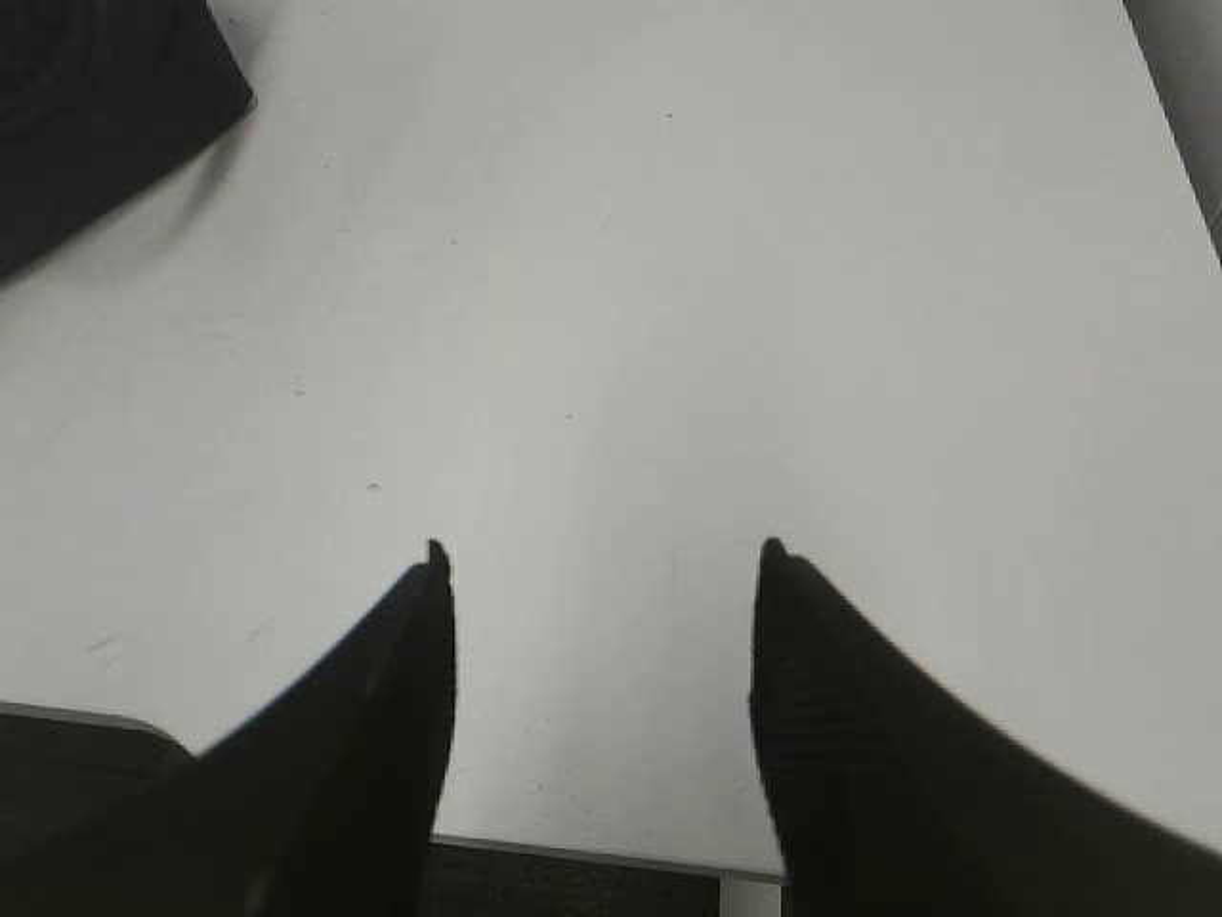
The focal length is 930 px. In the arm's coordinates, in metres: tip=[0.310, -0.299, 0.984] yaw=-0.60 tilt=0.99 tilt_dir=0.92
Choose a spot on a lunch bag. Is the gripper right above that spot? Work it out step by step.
Lunch bag: at (98, 98)
Going straight down, the gripper lands at: (551, 863)
Offset right in the image ≈ -0.199 m
Offset up in the image ≈ 0.294 m
Image right, in the arm's axes = (cos(yaw), sin(yaw)) = (cos(-0.60), sin(-0.60)) = (0.825, -0.565)
Image up, in the arm's axes = (-sin(yaw), cos(yaw)) = (0.565, 0.825)
Move = offset right × image right + offset up × image up = -0.199 × (0.825, -0.565) + 0.294 × (0.565, 0.825) = (0.002, 0.355) m
Target = tip + move = (0.310, -0.299) + (0.002, 0.355) = (0.312, 0.056) m
Distance to move = √(0.002² + 0.355²) = 0.355 m
Lined up (within 0.02 m)? 0.355 ≥ 0.02, so no
